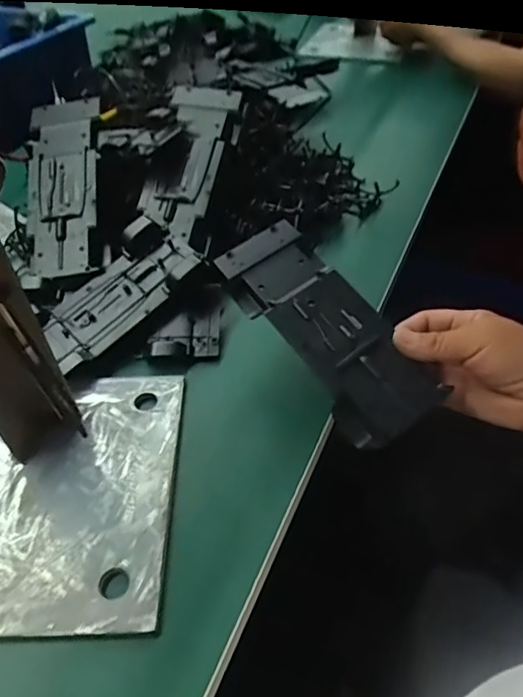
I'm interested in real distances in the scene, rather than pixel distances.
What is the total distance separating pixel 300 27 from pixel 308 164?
56.2 centimetres

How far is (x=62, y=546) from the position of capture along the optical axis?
344 millimetres

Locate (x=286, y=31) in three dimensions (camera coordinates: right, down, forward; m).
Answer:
(0.050, -0.643, 1.084)

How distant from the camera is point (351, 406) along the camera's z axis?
371mm

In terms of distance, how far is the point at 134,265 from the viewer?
0.49 meters

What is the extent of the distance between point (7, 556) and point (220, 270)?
0.25 m

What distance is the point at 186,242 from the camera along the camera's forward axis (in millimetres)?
494

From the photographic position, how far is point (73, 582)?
1.073 feet

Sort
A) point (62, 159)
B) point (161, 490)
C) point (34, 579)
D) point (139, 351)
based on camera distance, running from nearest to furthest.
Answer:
point (34, 579)
point (161, 490)
point (139, 351)
point (62, 159)

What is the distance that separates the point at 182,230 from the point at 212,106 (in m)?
0.16

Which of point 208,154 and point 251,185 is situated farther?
point 251,185

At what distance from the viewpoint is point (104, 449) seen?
1.288ft

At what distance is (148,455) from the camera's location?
0.39 meters

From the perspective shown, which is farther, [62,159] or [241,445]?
[62,159]

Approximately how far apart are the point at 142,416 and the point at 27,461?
0.287 feet

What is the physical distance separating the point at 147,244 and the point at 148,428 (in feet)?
0.60

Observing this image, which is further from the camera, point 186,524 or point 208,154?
point 208,154

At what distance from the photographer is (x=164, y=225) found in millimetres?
502

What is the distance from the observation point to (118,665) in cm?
30.0

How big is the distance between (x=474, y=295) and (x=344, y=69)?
0.56 metres

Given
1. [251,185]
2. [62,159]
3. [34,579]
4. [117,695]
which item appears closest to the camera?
[117,695]

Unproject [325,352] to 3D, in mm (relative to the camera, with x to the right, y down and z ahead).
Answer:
(46, 3, 382)

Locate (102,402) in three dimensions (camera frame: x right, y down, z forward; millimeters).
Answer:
(-128, 43, 429)
